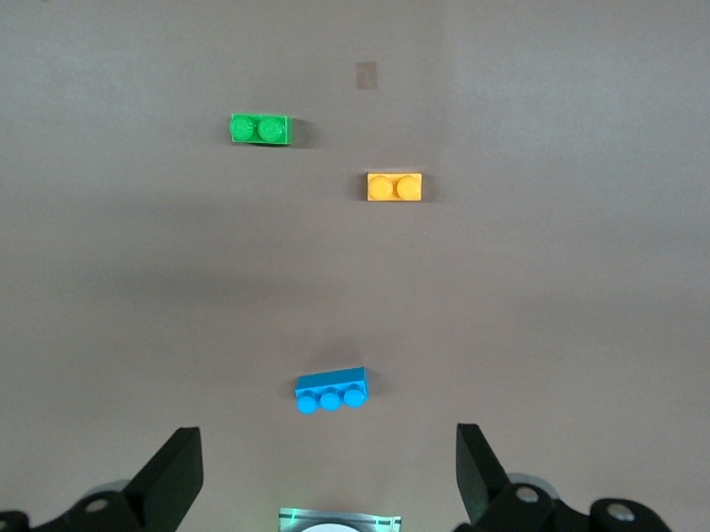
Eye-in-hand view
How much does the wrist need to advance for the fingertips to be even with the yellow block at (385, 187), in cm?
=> About 34.1 cm, forward only.
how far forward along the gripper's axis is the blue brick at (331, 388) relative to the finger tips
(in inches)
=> 16.0 in in the pointing direction.
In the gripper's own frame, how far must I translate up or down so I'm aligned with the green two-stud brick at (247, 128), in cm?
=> It's 19.2 cm up in the gripper's frame.
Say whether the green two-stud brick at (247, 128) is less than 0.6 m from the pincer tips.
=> Yes.
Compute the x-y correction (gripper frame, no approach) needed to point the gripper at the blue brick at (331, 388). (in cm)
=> The sideways and vertical offset from the gripper's axis to the blue brick at (331, 388) is 2.7 cm to the left and 13.3 cm down.
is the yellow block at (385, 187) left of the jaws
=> No.
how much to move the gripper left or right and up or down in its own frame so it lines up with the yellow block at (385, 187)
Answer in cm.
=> Go 4.1 cm to the right and 12.8 cm up.
